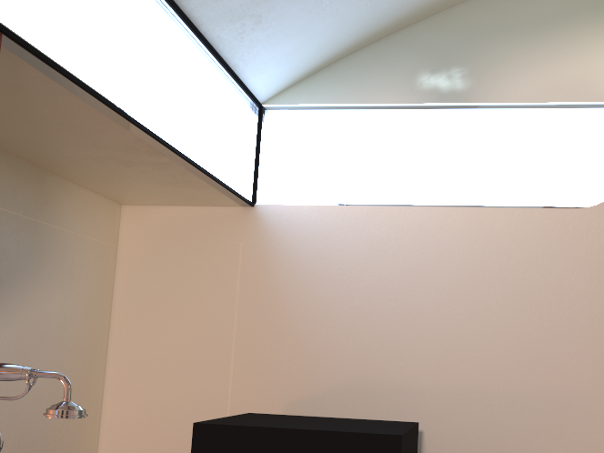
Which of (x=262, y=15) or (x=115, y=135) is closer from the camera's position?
(x=115, y=135)

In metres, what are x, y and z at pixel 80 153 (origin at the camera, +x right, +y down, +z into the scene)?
(-0.97, -0.32, 3.66)

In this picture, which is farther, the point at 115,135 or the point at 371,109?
the point at 371,109

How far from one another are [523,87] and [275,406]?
2.24 m

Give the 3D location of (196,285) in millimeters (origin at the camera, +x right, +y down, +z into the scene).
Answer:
(-602, 337, 4640)

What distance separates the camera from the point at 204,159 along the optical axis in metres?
4.01

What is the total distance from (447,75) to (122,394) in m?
2.59

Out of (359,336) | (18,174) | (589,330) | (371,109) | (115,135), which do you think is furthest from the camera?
(371,109)

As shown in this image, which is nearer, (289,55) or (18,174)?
(18,174)

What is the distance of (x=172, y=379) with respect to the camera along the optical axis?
180 inches

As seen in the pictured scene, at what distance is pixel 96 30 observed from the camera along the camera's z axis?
2.97 metres

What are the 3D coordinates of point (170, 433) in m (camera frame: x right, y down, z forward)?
(-0.74, 1.16, 4.51)

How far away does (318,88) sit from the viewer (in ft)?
15.6

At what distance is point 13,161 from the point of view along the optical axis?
379 cm

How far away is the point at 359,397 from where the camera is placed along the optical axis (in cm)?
431

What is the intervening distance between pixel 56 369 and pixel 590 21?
11.2ft

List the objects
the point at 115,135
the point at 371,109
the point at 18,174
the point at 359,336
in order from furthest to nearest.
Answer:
the point at 371,109 > the point at 359,336 > the point at 18,174 > the point at 115,135

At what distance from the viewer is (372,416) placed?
428 centimetres

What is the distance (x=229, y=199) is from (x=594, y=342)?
2101 mm

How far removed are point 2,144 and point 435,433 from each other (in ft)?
8.30

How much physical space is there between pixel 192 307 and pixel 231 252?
0.38 m

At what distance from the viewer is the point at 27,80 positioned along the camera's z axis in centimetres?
274

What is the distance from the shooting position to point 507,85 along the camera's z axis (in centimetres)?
449
